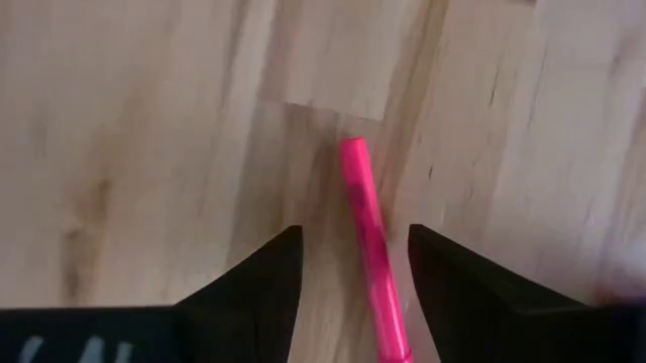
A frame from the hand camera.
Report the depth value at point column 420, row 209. 11.6 cm
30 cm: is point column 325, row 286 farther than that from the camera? nope
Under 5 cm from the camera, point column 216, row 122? nope
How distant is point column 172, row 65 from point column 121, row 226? 5.9 cm
